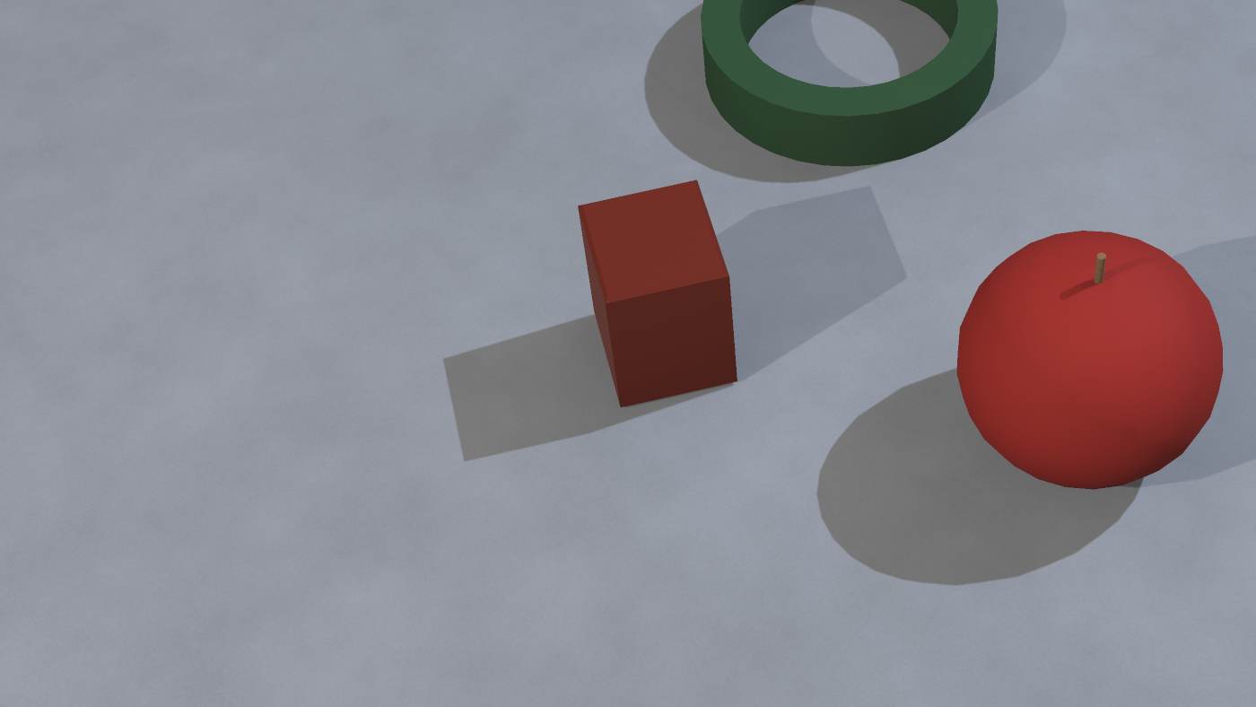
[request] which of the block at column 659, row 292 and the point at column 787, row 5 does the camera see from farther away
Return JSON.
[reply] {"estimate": "point at column 787, row 5"}
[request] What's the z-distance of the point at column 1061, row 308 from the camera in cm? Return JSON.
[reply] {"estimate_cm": 57.5}
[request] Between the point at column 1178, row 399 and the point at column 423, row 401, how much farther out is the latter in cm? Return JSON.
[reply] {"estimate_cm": 8.8}
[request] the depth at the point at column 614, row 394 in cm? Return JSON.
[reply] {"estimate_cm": 65.7}
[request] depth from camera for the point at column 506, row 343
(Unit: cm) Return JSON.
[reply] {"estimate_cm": 67.4}
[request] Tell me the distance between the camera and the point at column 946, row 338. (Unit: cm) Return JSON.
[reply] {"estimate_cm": 65.9}
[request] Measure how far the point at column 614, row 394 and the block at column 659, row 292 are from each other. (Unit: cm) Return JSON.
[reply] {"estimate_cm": 5.4}
